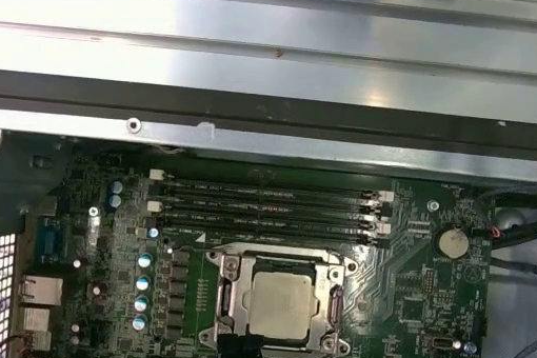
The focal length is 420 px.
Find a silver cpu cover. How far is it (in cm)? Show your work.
Pixel: (280, 292)
Edge pixels: (217, 296), (341, 307)
Apparent span = sqrt((341 - 217)^2 + (307 - 296)^2) = 124 px
Actual span: about 8.3 cm
Depth = focal length * actual span / apparent span = 420 * 8.3 / 124 = 28.1 cm
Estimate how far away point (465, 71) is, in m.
0.31
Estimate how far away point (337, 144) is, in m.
0.13
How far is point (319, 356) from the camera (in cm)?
28.1
